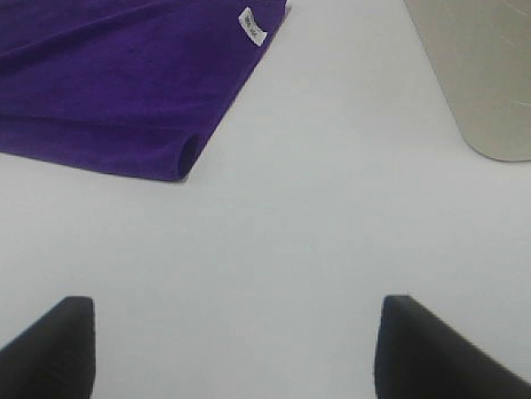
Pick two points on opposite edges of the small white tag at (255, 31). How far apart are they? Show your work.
True size ≈ 3.6 cm
Endpoints: (242, 12), (263, 43)
Size in the image = √((263 - 242)² + (43 - 12)²) = 37 px
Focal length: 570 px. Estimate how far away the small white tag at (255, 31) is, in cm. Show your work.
Depth = focal length × true size / size in the image = 570 × 3.6 / 37 = 55.5 cm
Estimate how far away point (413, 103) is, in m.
0.49
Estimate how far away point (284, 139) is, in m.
0.47
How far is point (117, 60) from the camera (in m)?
0.56
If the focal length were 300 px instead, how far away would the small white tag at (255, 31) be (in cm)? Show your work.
Depth = focal length × true size / size in the image = 300 × 3.6 / 37 = 29.2 cm
